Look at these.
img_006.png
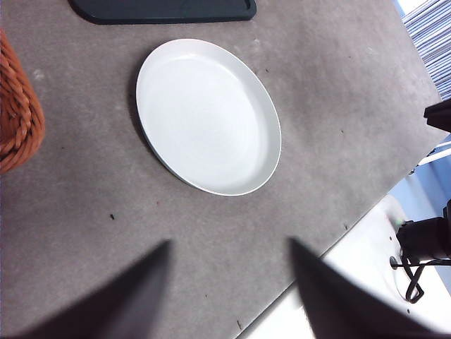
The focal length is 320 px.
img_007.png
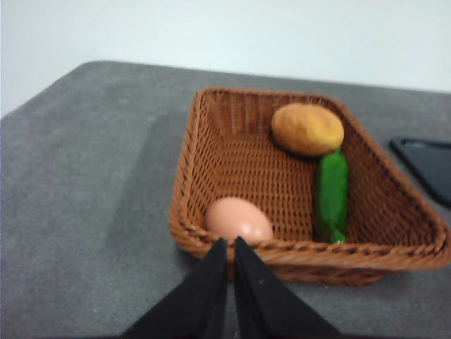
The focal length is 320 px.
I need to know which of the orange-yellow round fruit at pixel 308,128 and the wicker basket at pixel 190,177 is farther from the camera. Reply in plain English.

Comparing the wicker basket at pixel 190,177 and the orange-yellow round fruit at pixel 308,128, the more distant object is the orange-yellow round fruit.

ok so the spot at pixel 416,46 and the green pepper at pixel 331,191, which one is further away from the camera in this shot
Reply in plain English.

Of the two, the spot at pixel 416,46 and the green pepper at pixel 331,191, the farther is the spot at pixel 416,46.

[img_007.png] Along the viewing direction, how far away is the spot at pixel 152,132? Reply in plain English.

Seen from the camera, the spot at pixel 152,132 lies at a depth of 44.5 cm.

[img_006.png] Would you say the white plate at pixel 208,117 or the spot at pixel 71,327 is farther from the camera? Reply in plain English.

When the white plate at pixel 208,117 and the spot at pixel 71,327 are compared by camera distance, the farther is the white plate at pixel 208,117.

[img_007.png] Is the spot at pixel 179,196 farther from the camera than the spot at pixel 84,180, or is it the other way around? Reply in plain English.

Of the spot at pixel 179,196 and the spot at pixel 84,180, the more distant from the viewpoint is the spot at pixel 84,180.

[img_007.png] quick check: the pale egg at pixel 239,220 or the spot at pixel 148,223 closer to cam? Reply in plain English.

Between the pale egg at pixel 239,220 and the spot at pixel 148,223, the one more in the foreground is the pale egg at pixel 239,220.

